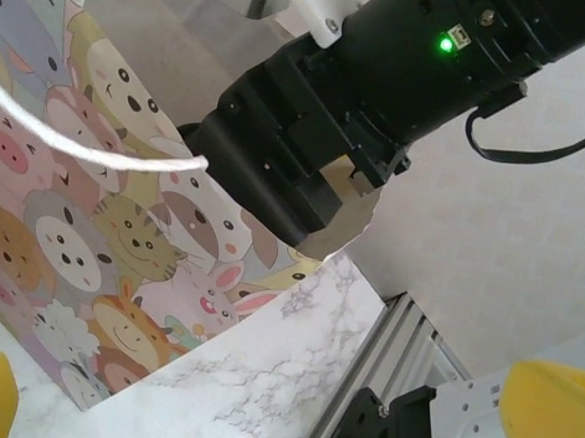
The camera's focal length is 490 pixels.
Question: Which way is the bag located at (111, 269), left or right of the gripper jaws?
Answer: left

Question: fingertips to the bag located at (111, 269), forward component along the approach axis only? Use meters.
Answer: approx. 0.145 meters

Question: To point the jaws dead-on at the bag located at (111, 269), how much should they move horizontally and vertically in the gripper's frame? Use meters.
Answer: left: 0.080 meters / down: 0.073 meters

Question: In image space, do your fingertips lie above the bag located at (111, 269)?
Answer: no

